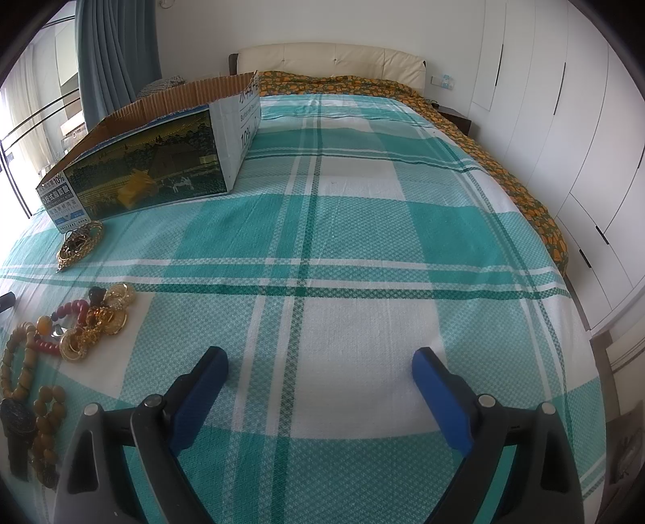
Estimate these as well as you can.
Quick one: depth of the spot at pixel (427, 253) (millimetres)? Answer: 157 mm.
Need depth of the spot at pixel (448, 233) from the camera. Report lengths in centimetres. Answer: 17.1 cm.
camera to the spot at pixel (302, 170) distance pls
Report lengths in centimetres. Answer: 22.4 cm.
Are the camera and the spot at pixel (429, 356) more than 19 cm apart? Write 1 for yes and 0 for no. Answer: 0
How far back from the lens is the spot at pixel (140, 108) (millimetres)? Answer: 244 mm.
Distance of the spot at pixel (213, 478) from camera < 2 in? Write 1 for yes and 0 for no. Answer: 0
